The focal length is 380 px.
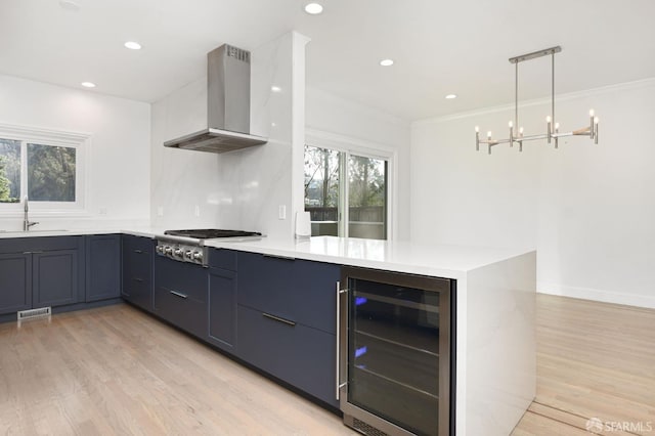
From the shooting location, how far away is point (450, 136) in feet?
19.1

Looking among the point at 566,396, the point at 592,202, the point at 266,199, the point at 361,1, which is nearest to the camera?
the point at 566,396

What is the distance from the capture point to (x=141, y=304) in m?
3.82

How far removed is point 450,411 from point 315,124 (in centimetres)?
376

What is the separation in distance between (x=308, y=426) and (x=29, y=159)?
4366 mm

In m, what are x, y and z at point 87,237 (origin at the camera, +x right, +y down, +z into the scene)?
(-2.57, 0.21, 4.04)

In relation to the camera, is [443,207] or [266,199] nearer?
[266,199]

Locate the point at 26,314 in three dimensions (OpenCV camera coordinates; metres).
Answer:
(-2.98, 0.96, 3.72)

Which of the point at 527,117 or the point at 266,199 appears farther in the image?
the point at 527,117

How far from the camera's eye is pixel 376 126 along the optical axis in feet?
18.3

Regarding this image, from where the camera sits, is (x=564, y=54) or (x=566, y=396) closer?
(x=566, y=396)

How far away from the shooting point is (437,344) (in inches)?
58.9

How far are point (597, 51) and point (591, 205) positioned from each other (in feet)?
6.34

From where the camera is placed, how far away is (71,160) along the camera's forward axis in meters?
4.52

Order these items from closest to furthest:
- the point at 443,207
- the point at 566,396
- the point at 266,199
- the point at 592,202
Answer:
the point at 566,396, the point at 266,199, the point at 592,202, the point at 443,207

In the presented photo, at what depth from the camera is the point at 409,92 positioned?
469 cm

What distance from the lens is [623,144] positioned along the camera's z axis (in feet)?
14.4

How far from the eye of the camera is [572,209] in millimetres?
4715

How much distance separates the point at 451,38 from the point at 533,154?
2607 mm

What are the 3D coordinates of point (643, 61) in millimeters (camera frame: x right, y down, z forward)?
(3102, -1534, 3697)

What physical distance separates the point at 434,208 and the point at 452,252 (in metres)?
4.24

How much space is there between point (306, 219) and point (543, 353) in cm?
209

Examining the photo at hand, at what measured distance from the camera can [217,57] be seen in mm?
3350
